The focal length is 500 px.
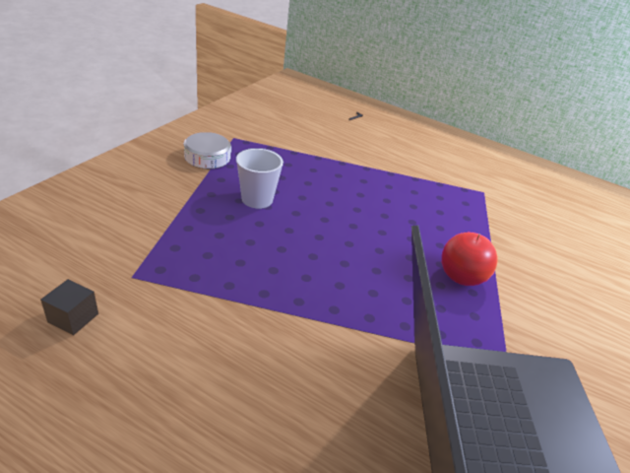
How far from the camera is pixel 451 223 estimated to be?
895 millimetres

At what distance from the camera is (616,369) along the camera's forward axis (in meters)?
0.674

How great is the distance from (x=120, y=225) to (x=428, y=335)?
0.536 meters

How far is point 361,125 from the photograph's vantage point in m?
1.161

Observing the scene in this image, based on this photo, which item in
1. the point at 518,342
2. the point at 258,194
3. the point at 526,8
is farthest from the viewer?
the point at 526,8

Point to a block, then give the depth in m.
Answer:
(70, 306), 0.592 m

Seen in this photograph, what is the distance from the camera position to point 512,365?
642 millimetres

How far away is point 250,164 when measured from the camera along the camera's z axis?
862 millimetres

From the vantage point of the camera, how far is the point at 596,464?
0.545 meters

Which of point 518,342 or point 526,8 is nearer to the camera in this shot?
point 518,342

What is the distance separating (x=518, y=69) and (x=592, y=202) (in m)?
0.330

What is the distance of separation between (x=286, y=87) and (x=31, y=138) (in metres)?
1.440

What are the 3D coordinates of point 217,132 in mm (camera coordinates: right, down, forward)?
(-203, -216, 1046)

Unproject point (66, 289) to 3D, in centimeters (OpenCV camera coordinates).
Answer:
(-29.9, 6.3, 61.2)

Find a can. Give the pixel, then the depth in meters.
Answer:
[207, 150], 0.915 meters

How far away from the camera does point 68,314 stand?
0.588m

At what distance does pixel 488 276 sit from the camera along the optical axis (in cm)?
73.4

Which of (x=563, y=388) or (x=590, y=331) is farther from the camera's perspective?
(x=590, y=331)

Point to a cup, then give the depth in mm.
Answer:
(258, 182), 814 mm

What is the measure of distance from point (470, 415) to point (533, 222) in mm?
490
